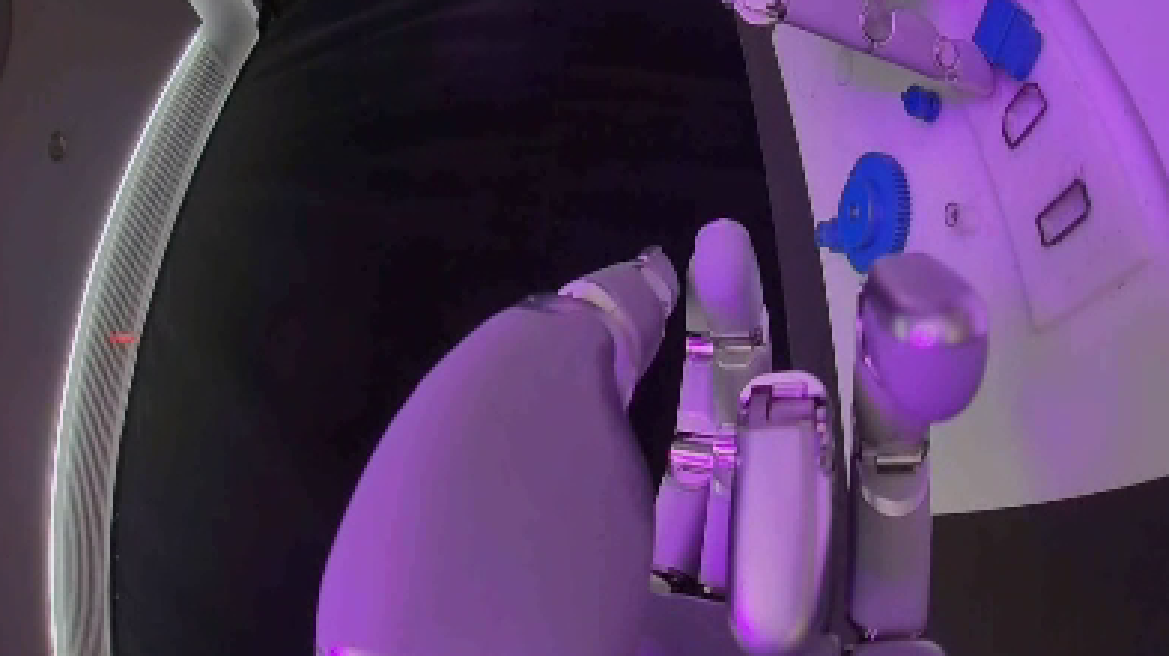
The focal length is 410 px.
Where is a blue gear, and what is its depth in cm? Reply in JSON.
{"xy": [872, 219], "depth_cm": 20.0}
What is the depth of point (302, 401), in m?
0.550
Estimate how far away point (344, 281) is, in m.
0.603
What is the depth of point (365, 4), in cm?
84.1
